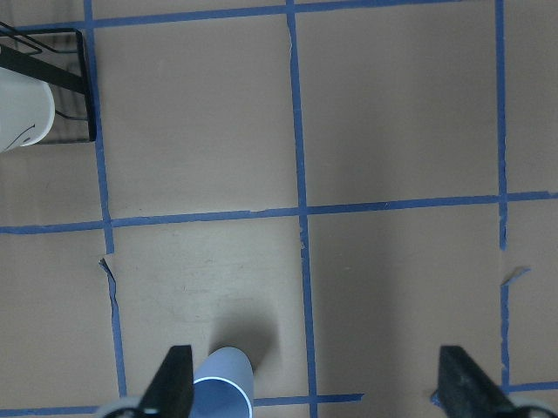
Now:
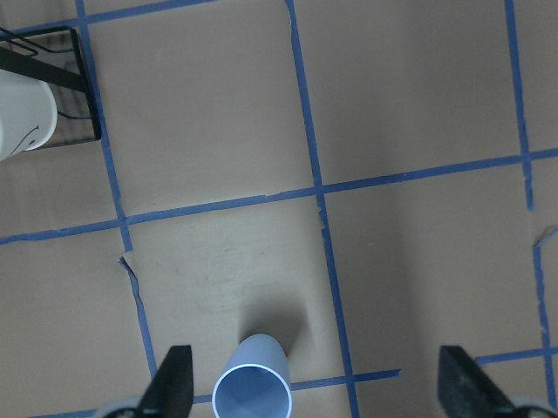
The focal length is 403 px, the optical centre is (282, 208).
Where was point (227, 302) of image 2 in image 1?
[203, 312]
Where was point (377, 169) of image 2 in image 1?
[361, 196]
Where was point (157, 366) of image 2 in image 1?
[125, 370]
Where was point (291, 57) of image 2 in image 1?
[288, 81]
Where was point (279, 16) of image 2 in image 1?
[280, 41]
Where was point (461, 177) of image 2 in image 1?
[440, 212]
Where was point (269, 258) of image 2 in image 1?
[248, 272]
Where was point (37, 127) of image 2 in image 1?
[34, 125]
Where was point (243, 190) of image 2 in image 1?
[229, 204]
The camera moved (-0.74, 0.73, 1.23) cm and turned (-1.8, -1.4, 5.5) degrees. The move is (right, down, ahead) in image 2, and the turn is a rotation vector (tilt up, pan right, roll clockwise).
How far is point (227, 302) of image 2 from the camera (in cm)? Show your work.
In image 1: (203, 312)
Lens distortion: small
Without the rotation = (203, 312) rotated by (1.8, 1.4, -5.5) degrees = (223, 305)
Disparity in x = 223 − 227 = -4 px, too small to triangulate
Depth by eye ≈ 49.5 cm
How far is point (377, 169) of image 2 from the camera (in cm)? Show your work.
In image 1: (361, 196)
Lens distortion: small
Without the rotation = (361, 196) rotated by (1.8, 1.4, -5.5) degrees = (369, 175)
Disparity in x = 369 − 377 = -8 px, too small to triangulate
Depth by eye ≈ 47.0 cm
